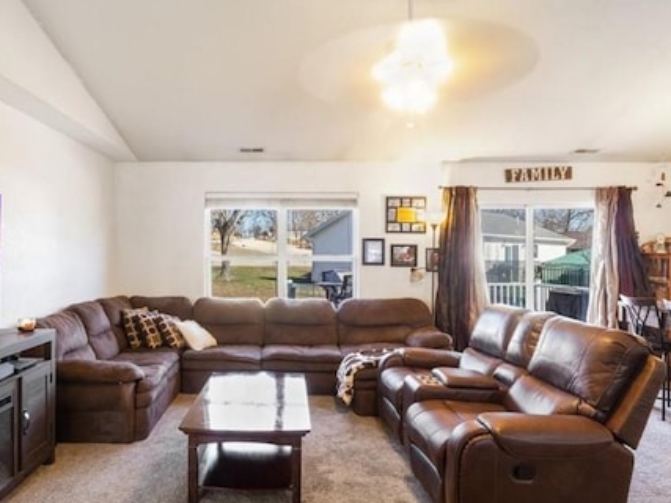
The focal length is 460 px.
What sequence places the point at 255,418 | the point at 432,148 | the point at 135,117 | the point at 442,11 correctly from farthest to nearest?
the point at 432,148
the point at 135,117
the point at 442,11
the point at 255,418

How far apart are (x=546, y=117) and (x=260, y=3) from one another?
3.00 meters

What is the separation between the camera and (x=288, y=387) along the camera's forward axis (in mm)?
3218

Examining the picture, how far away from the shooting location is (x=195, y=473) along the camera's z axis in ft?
7.69

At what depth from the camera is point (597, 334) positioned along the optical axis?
256 cm

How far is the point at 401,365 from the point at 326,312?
1.45 metres

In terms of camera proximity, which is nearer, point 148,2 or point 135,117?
point 148,2

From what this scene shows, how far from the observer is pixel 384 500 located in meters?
2.54

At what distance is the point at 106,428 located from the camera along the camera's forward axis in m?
3.05

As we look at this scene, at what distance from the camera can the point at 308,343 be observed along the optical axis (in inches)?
190

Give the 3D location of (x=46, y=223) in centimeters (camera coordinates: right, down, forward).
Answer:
(-249, -24, 364)

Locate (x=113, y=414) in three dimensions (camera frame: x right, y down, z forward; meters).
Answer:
(-1.58, 1.15, 3.05)

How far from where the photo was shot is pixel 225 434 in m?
2.36

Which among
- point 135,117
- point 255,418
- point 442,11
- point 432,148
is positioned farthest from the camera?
point 432,148

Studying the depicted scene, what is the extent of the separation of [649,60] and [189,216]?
4.49m

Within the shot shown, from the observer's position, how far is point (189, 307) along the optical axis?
490 cm

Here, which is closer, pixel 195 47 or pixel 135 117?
pixel 195 47

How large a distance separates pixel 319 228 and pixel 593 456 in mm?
3886

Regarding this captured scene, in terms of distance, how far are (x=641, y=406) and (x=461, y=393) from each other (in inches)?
38.1

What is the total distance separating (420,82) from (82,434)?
3.18 m

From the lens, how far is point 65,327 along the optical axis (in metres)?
3.36

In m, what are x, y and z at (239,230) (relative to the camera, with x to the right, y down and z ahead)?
(-1.21, -0.26, 5.55)
